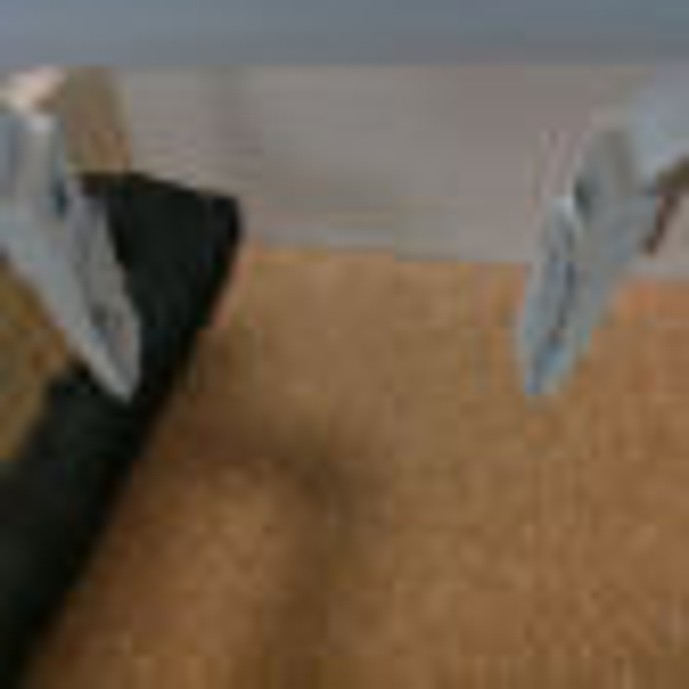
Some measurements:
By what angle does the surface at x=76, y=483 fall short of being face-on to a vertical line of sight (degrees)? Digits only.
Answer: 39
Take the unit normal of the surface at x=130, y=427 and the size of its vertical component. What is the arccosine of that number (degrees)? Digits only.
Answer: 62
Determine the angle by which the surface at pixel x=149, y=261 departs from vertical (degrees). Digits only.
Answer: 85
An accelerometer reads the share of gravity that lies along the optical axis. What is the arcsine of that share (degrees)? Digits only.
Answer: 46
